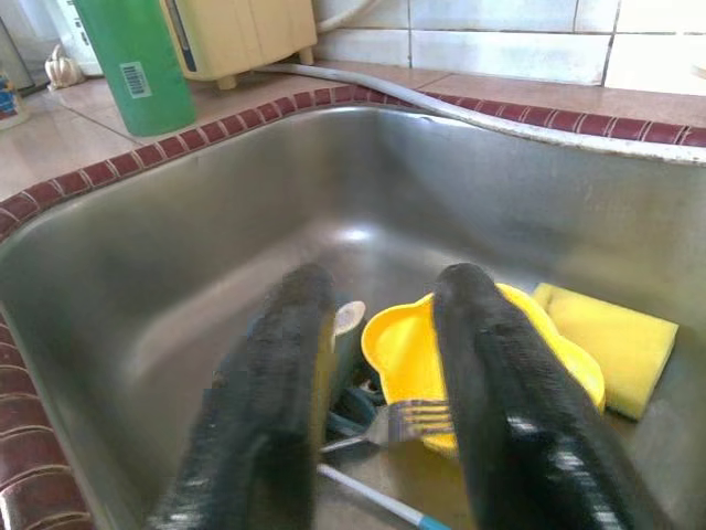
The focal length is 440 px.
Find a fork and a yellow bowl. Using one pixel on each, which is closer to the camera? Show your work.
Fork: at (400, 422), depth ≈ 25.8 cm
Yellow bowl: at (398, 339), depth ≈ 30.3 cm
Compare the depths: 25.8 < 30.3
Closer to the camera: fork
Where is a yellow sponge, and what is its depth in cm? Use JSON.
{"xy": [629, 341], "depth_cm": 29.3}
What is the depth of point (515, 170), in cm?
32.6
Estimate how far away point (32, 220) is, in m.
0.298
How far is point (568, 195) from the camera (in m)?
0.305
